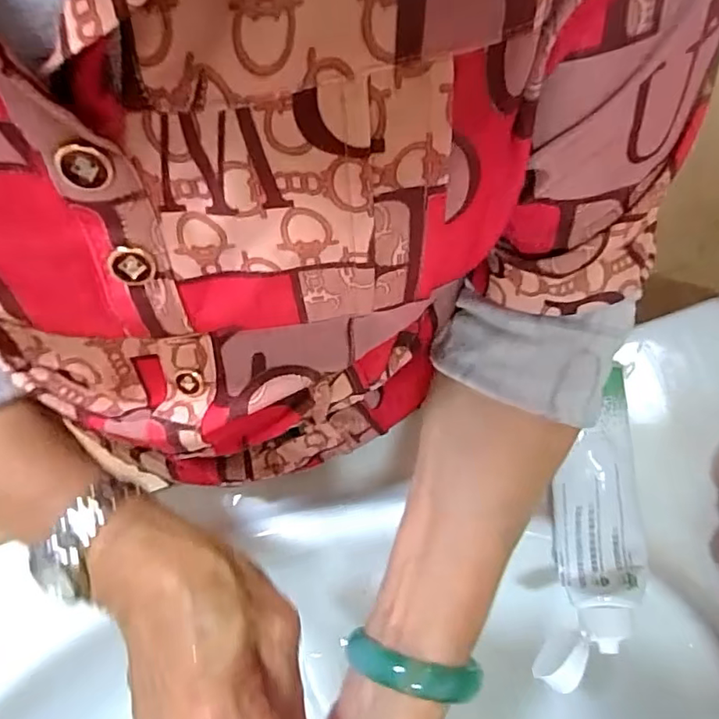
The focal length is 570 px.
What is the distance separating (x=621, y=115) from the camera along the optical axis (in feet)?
0.579

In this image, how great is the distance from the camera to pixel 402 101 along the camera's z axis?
0.474ft

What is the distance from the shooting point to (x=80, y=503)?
23.1cm

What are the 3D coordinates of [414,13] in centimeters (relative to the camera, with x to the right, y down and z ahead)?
(1.3, -7.6, 13.2)

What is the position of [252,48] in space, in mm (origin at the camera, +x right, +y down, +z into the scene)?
(-23, -67, 132)

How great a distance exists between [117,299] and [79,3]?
0.079 metres

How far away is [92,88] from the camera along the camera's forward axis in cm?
14.0

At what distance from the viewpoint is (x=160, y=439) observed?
0.236m

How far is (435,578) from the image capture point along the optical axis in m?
0.243

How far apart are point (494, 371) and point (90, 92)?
0.574ft

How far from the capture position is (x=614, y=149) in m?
0.185

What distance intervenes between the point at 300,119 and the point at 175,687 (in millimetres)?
196

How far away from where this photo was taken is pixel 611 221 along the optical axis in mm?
208

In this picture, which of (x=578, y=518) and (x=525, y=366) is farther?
(x=578, y=518)

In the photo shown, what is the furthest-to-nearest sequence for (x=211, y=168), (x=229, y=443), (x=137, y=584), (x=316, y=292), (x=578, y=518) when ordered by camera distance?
1. (x=578, y=518)
2. (x=229, y=443)
3. (x=137, y=584)
4. (x=316, y=292)
5. (x=211, y=168)

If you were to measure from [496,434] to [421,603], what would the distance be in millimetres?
82

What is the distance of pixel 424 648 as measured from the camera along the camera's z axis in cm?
23.4

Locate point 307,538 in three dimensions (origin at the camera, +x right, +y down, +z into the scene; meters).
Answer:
(-0.034, 0.120, 0.373)

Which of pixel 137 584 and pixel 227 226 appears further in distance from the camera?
pixel 137 584

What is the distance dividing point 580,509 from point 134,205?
0.956ft

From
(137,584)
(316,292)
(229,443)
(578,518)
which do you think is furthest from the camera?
(578,518)

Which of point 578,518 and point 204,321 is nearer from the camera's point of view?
point 204,321

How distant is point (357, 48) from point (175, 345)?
13.5 centimetres
